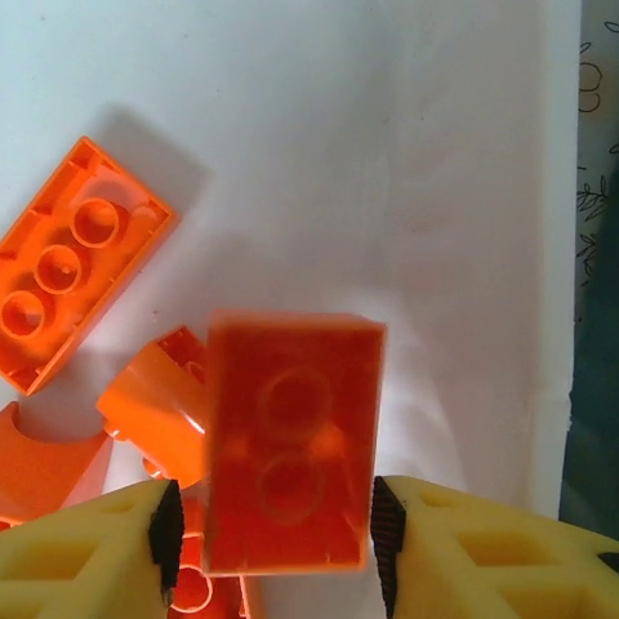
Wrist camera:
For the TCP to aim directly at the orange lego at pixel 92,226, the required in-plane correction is 0.048 m left and 0.036 m up.
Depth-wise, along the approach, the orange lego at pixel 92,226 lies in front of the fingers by 0.059 m.
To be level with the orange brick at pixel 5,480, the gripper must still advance 0.023 m.
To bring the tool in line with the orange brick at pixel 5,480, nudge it left.
